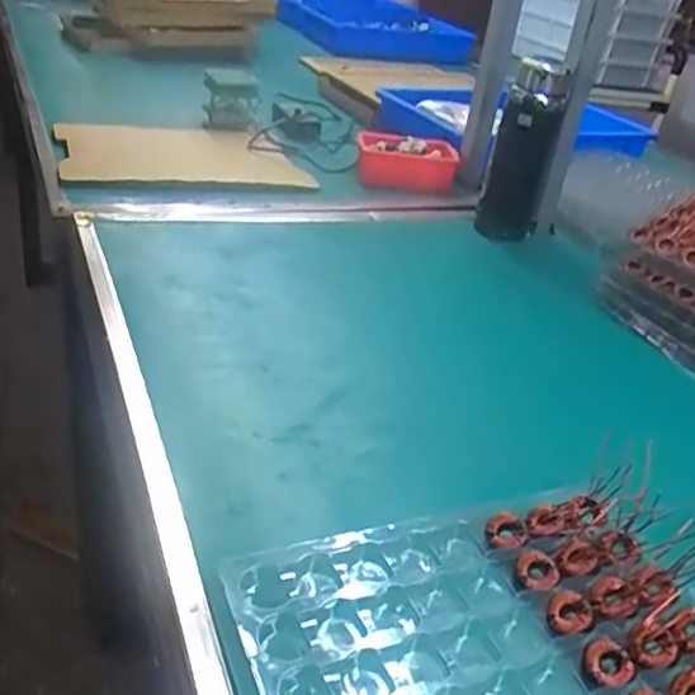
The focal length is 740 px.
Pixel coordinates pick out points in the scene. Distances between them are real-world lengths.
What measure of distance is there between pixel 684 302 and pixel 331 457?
454 millimetres

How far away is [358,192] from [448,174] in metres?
0.15

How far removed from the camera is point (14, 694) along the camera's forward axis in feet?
3.57

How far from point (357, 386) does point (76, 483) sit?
1.00 metres

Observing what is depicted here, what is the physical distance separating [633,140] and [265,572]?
3.911ft

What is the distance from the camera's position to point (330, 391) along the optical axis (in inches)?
25.29

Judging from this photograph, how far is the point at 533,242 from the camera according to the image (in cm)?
104.6

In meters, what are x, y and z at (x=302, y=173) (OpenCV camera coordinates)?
(-0.070, -0.272, 1.150)

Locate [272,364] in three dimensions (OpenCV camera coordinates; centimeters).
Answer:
(-6.7, 1.5, 65.2)

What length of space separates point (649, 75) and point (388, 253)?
1.87 m

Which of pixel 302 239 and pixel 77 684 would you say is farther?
pixel 77 684

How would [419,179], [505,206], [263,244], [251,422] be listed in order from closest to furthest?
[251,422], [263,244], [505,206], [419,179]

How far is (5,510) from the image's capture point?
4.303 ft

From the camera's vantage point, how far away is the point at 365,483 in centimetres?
54.1

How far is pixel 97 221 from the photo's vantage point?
0.85m

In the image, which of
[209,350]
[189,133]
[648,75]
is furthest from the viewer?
[648,75]

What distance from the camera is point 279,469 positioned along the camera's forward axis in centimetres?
53.8

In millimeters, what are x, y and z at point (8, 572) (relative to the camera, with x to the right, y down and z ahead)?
(-570, 378, 1241)

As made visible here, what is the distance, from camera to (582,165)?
117.2 cm

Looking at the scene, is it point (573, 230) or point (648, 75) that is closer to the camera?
point (573, 230)

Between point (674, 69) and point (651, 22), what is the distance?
0.17m

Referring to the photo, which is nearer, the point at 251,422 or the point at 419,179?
the point at 251,422

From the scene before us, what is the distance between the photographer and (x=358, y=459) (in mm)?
561
